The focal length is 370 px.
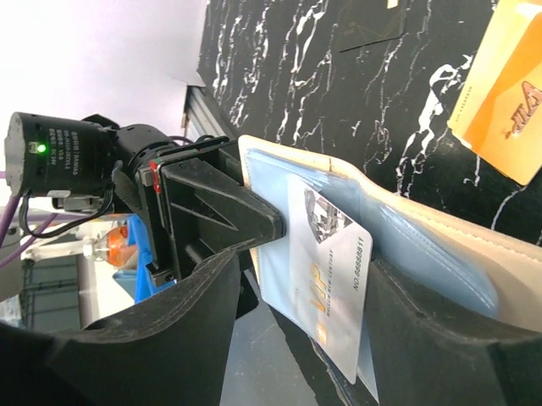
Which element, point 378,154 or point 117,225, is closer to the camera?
point 378,154

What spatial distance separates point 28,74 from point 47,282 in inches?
87.06

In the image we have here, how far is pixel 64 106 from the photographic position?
0.723 metres

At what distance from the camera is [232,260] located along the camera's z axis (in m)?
0.132

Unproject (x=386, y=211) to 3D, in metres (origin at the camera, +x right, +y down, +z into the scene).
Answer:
(0.041, 0.003, 0.126)

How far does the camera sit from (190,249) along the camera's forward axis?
24.3cm

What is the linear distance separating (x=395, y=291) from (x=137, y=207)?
0.222 meters

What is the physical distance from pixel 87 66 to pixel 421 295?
2.491 ft

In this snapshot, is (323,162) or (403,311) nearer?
(403,311)

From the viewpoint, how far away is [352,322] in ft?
0.497

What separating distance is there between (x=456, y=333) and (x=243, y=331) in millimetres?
570

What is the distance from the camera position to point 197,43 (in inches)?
29.30

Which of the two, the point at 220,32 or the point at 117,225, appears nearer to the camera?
the point at 220,32

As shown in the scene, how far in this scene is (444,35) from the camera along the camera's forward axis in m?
0.255

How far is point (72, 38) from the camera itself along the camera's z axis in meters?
0.660

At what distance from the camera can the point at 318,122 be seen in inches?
15.62

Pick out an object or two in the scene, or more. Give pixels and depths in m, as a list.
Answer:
- silver VIP card [326,262]: 0.155 m

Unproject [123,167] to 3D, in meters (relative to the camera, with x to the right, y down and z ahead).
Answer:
(-0.112, -0.027, 0.292)
